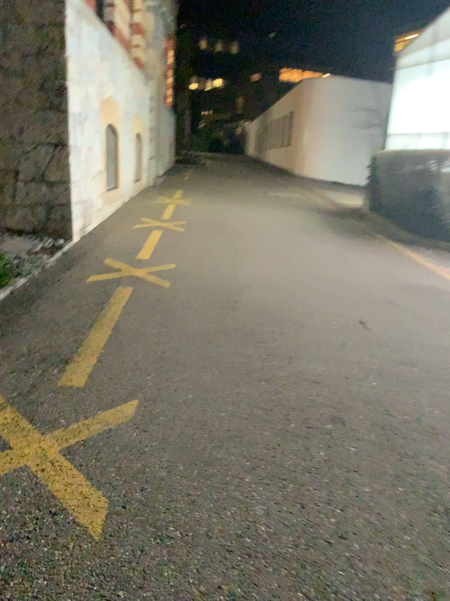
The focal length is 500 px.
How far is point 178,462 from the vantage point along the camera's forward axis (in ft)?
7.48

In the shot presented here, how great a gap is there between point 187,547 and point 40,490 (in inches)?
26.2

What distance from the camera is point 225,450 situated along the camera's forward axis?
2391 millimetres

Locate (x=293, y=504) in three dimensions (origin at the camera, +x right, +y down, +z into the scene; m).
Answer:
(0.29, 0.87, 2.06)

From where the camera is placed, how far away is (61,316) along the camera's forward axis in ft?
12.8

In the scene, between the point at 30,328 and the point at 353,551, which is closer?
the point at 353,551

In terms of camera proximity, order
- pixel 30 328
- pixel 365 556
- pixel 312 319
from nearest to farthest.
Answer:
pixel 365 556 < pixel 30 328 < pixel 312 319

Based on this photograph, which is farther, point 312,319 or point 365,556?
point 312,319

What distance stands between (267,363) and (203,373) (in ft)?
1.56

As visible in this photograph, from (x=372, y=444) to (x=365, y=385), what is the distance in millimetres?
693

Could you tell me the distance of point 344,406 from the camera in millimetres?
2912

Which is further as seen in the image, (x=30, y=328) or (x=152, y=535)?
(x=30, y=328)

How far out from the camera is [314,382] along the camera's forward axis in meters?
3.18

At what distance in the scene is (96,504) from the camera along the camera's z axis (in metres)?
1.96

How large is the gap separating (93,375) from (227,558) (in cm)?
155

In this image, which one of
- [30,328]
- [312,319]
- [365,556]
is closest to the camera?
[365,556]

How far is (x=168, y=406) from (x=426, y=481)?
1.35m

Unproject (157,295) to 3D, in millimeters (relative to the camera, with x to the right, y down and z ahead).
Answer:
(-614, 18, 4543)

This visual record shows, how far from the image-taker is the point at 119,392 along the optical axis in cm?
285

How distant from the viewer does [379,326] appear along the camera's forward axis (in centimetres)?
431

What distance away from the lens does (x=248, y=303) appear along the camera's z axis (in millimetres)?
4570

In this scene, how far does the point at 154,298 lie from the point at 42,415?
2052mm

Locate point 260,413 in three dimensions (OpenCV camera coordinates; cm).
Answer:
(20, 66, 276)
